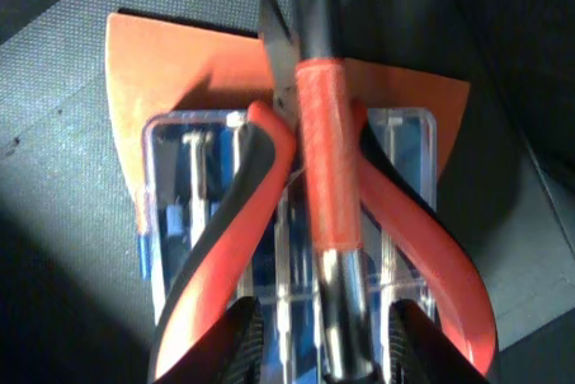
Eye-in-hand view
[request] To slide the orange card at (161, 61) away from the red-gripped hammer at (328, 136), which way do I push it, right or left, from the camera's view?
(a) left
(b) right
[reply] (a)
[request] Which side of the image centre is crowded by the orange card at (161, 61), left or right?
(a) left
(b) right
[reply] (a)
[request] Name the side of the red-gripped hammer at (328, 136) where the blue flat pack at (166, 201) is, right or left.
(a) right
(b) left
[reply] (b)
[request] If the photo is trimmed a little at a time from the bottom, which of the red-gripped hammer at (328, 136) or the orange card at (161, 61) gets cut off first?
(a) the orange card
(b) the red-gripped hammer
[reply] (b)
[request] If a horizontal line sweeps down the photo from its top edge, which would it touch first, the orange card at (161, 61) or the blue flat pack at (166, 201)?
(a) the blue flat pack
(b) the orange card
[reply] (b)
